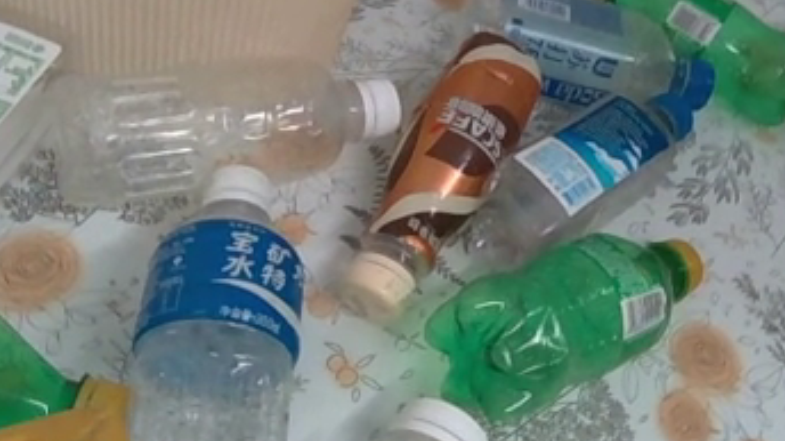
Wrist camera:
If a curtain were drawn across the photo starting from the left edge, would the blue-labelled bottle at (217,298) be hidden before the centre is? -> yes
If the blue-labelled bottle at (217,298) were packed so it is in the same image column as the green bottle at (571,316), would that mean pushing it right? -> yes
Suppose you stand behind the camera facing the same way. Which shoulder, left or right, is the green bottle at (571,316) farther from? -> left
